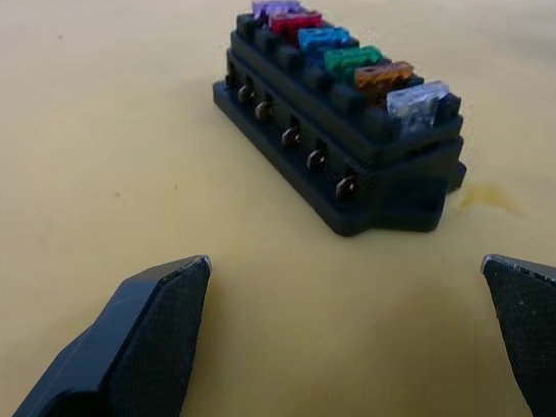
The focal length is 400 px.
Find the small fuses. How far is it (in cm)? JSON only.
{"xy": [343, 61], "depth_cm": 12.5}
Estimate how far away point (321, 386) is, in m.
0.09
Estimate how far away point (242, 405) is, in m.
0.09
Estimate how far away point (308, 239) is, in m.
0.12
